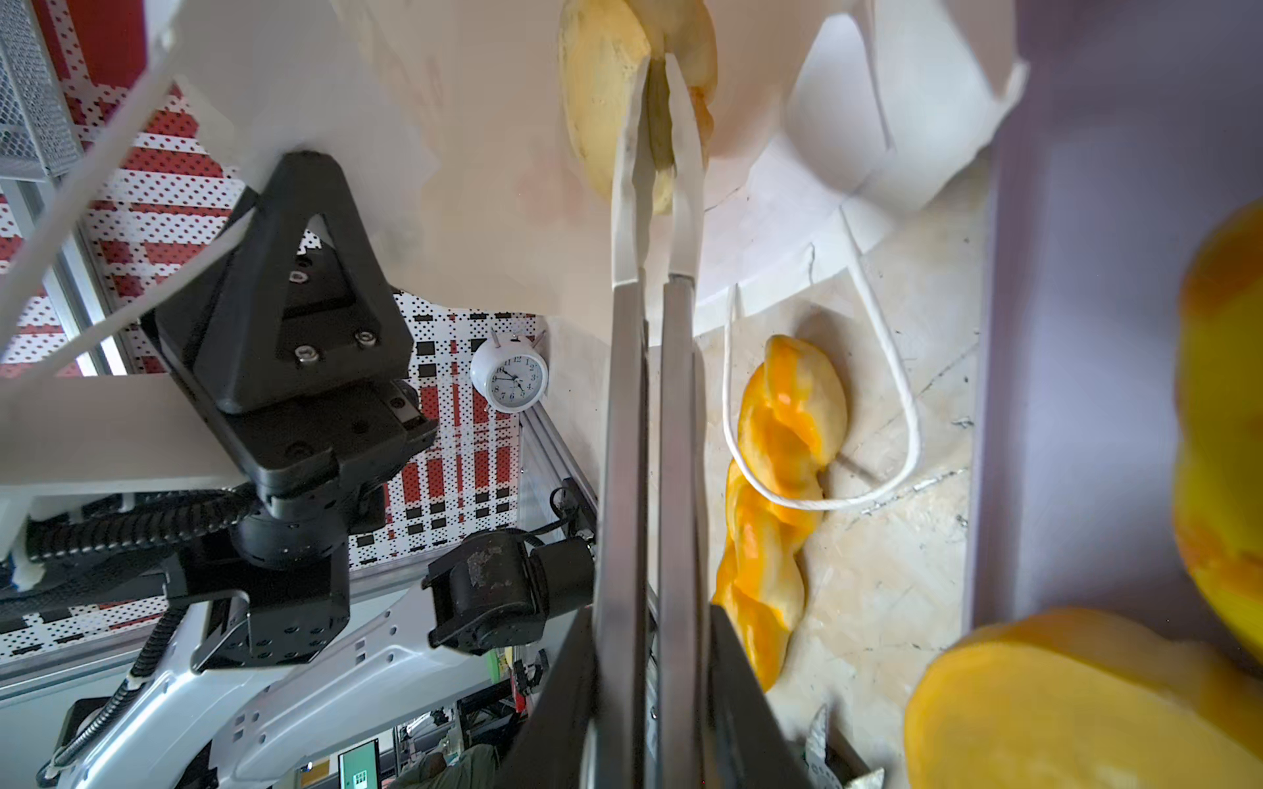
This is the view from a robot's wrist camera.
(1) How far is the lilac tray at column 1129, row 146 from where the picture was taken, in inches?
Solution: approximately 4.4 in
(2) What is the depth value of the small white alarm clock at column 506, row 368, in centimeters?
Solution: approximately 52.9 cm
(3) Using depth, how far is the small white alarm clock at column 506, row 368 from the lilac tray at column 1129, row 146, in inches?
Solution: approximately 19.9 in
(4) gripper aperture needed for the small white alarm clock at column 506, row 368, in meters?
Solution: approximately 0.094 m
